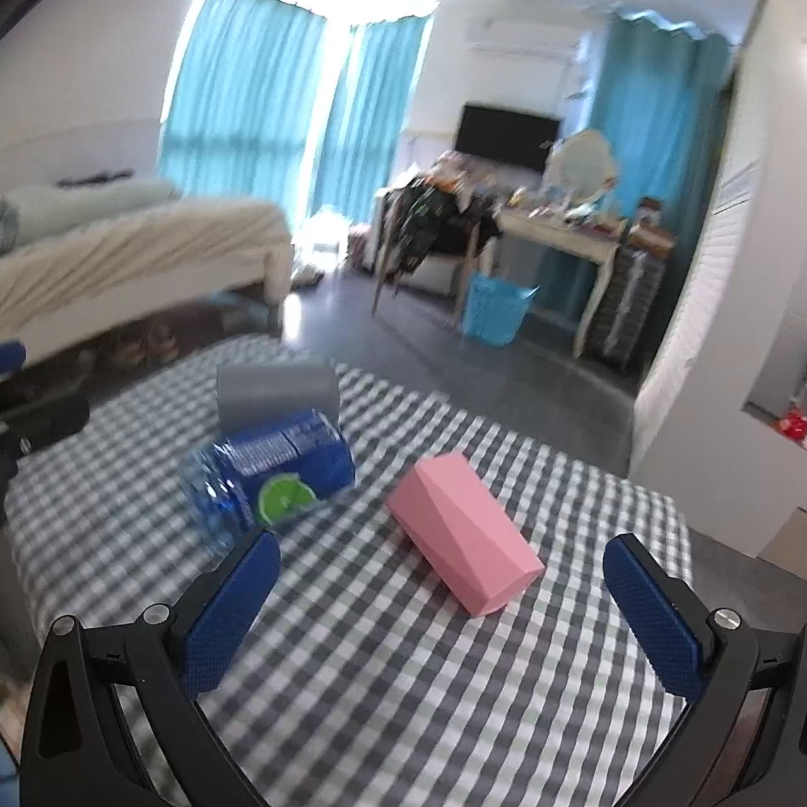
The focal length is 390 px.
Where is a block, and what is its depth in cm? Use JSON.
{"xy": [465, 534], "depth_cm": 22.2}
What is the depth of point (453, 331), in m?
2.081
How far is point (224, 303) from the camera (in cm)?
170.9
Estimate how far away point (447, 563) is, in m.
0.221
